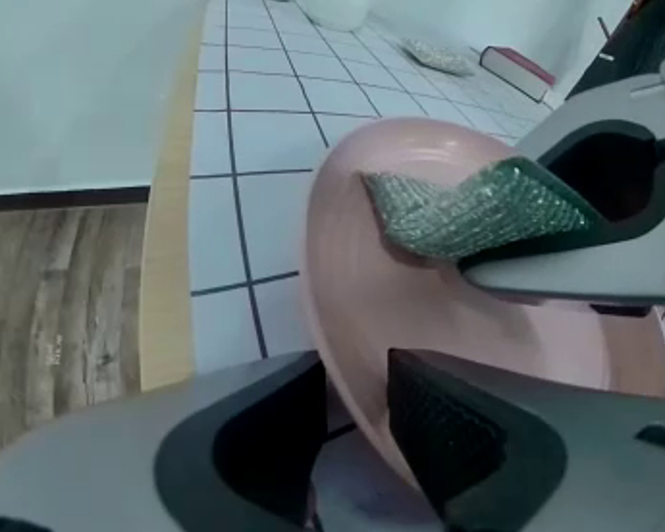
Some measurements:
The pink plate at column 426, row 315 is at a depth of 5.3 inches.
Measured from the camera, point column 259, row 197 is 6.0 inches away.
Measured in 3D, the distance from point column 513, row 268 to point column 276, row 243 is 4.1 inches.
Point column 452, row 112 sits 11.2 inches from the camera.
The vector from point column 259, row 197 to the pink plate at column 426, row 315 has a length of 4.1 inches.
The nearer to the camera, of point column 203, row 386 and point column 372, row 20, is point column 203, row 386.
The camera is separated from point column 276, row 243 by 5.5 inches.
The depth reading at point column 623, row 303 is 2.6 inches.
